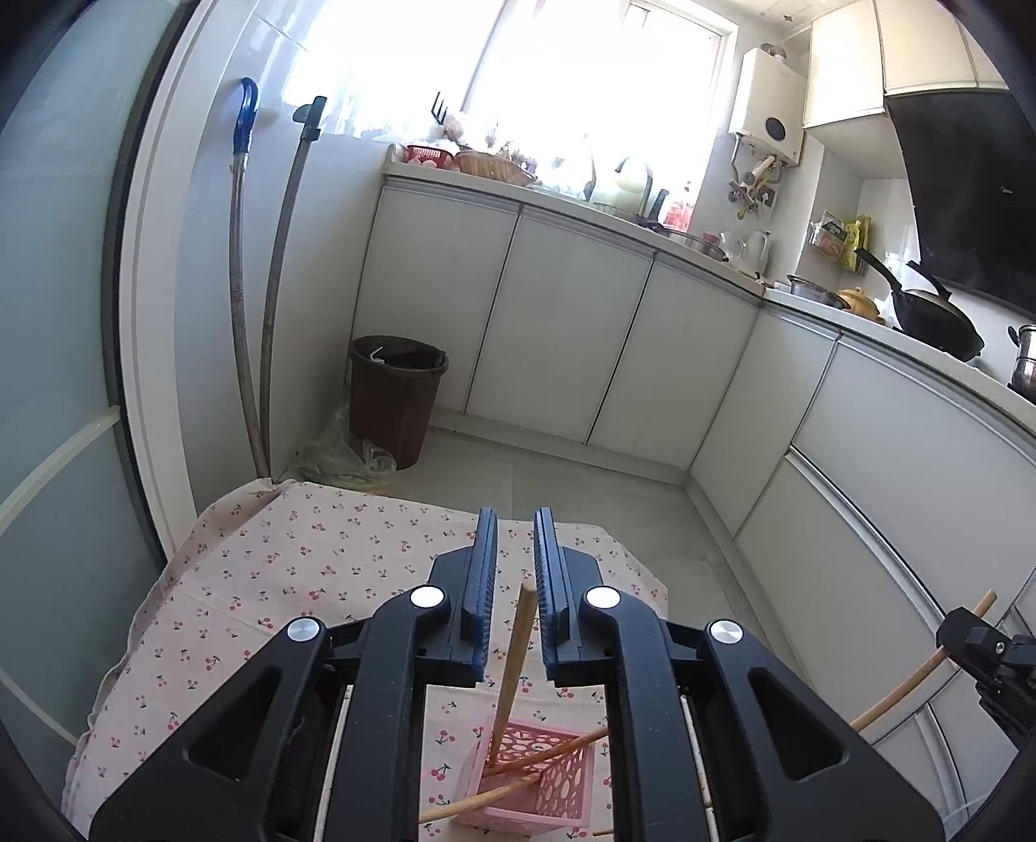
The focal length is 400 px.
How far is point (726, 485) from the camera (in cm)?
107.7
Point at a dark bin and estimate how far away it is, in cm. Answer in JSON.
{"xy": [394, 393], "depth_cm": 88.8}
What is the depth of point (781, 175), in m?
1.243
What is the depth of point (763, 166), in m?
1.210
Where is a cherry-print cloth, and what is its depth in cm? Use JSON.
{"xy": [271, 554], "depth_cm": 36.9}
